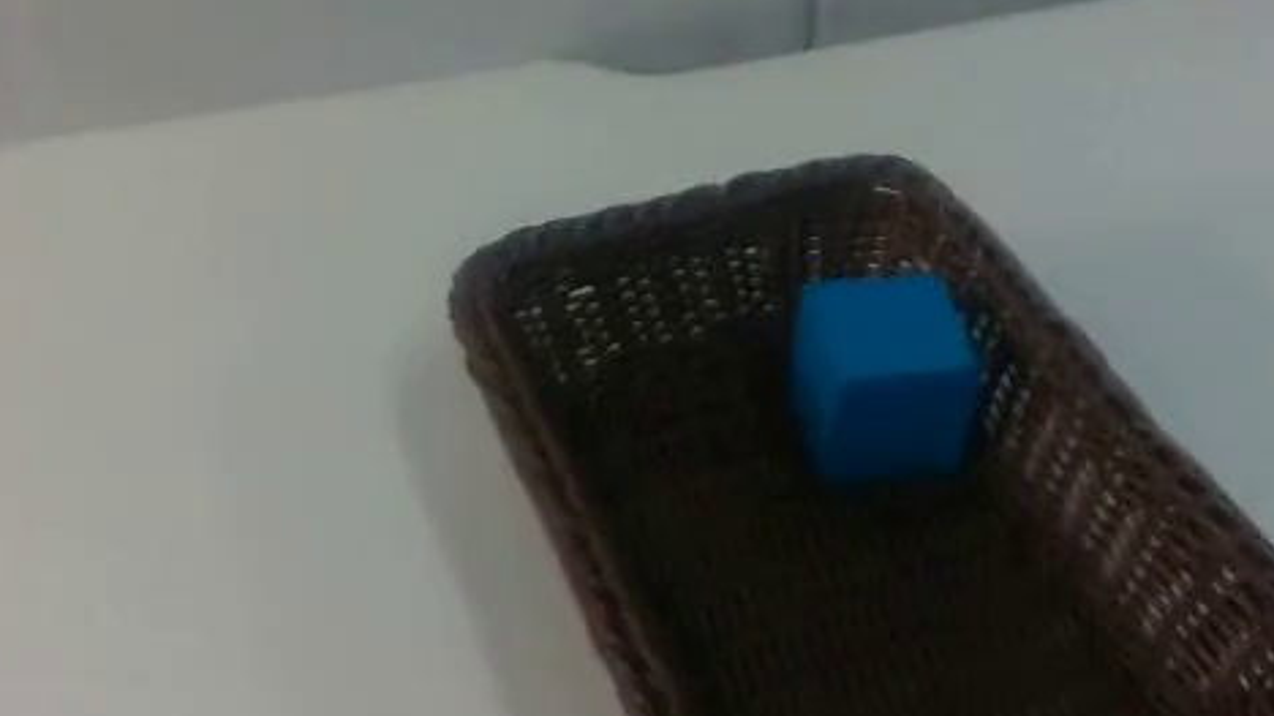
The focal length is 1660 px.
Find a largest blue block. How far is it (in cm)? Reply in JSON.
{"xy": [880, 371], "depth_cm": 54.2}
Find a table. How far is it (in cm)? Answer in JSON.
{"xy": [140, 548], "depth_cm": 57.7}
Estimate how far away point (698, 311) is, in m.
0.619
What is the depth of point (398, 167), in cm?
74.2
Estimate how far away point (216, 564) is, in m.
0.571
